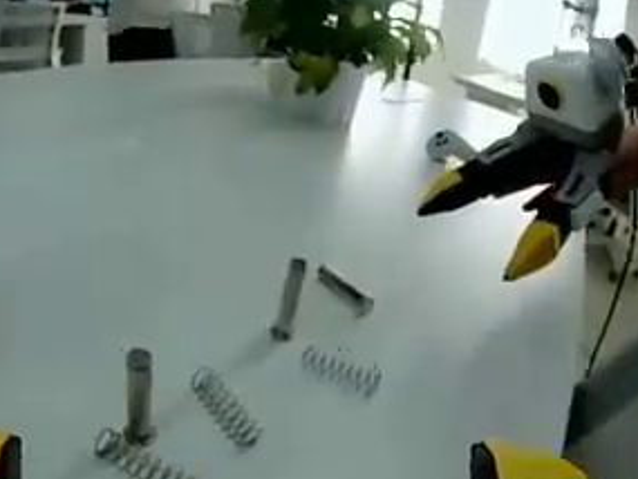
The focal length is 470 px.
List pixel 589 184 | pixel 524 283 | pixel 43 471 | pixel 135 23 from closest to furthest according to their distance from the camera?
pixel 43 471 < pixel 589 184 < pixel 524 283 < pixel 135 23

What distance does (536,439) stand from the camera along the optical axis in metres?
0.273

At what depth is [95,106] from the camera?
740 millimetres

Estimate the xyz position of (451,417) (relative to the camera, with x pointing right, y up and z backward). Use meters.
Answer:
(0.087, -0.113, -0.281)

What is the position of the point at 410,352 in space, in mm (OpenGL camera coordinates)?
(68, -82, -334)

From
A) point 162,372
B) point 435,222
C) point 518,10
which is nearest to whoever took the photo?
point 162,372

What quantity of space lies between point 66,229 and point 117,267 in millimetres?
76

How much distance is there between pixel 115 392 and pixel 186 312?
9.1 centimetres

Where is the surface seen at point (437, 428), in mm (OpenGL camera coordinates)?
(76, -116, -271)

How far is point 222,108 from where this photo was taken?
2.829 feet

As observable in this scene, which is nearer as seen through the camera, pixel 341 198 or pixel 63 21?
pixel 341 198

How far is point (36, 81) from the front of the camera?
856 mm

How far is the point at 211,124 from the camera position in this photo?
752 mm

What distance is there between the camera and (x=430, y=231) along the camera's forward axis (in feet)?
1.757

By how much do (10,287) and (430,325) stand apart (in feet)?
1.061

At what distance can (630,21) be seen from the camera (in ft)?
12.264

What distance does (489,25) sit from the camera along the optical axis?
14.699 feet

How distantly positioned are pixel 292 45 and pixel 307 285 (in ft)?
1.881

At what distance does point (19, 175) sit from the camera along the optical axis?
44.4 cm

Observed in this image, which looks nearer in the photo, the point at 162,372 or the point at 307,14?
the point at 162,372

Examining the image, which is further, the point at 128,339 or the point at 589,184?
the point at 589,184

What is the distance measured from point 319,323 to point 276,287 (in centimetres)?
4.9

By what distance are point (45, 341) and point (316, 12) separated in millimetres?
731
